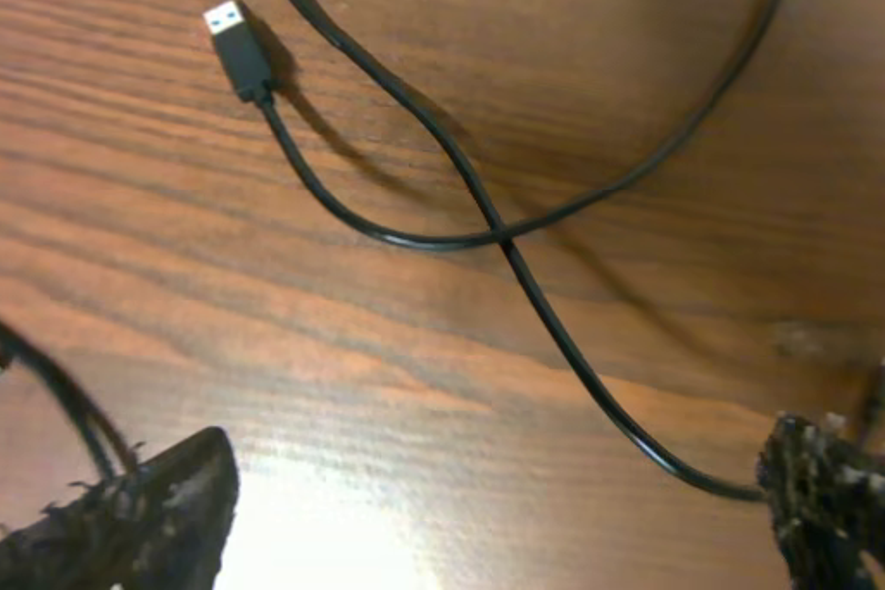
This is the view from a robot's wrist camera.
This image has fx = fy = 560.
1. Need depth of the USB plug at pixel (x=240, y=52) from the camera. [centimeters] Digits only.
19.1
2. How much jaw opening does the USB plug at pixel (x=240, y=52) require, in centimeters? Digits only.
1.5
